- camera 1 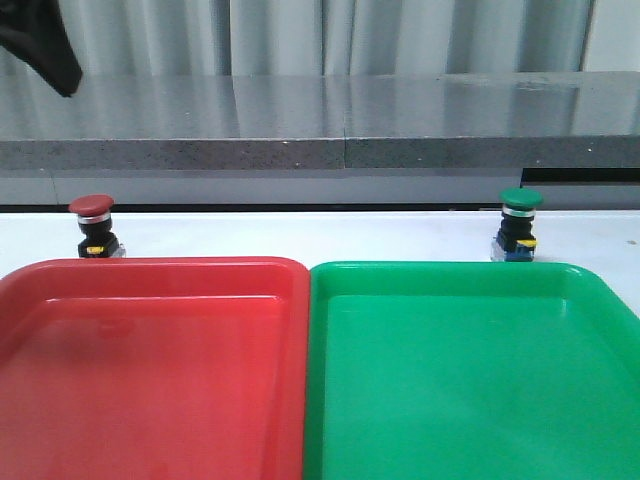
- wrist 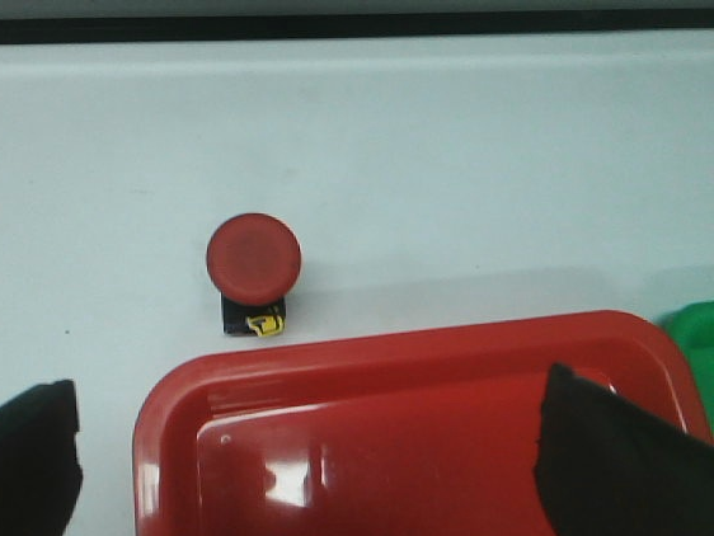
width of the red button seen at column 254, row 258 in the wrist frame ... 3.6 cm
